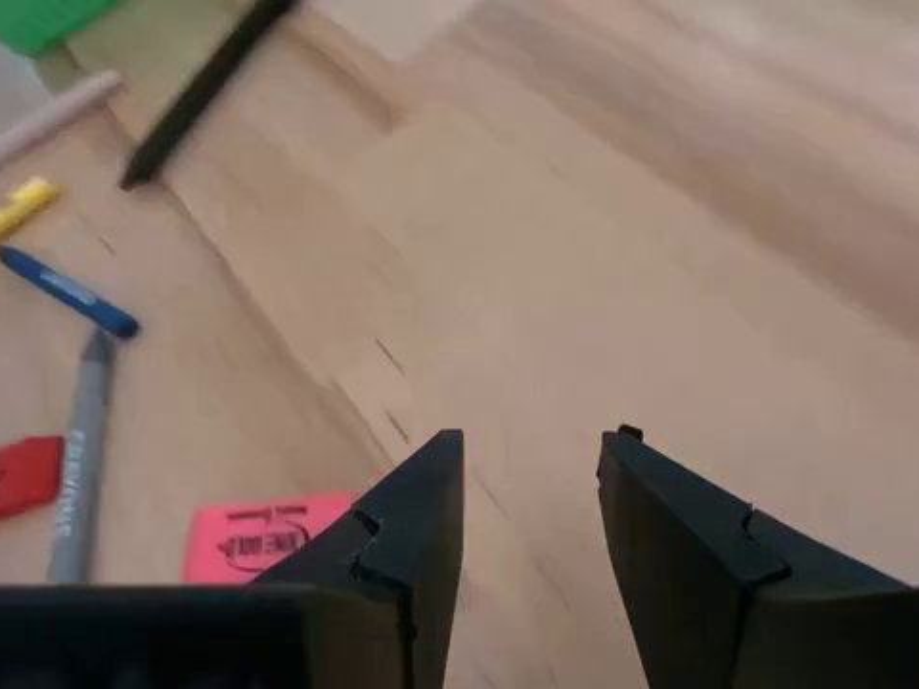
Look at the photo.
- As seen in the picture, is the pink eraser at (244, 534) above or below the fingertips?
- below
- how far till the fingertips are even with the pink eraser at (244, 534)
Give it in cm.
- 3.1 centimetres
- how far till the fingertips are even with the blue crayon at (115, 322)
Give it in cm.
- 9.5 centimetres
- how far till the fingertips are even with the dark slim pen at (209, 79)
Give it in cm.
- 17.6 centimetres
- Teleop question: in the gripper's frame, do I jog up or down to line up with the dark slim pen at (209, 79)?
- up
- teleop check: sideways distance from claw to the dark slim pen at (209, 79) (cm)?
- left: 12.0 centimetres
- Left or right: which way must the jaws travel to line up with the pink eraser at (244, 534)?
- left
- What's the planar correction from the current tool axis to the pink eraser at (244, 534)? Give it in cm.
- left: 6.9 centimetres; down: 4.2 centimetres
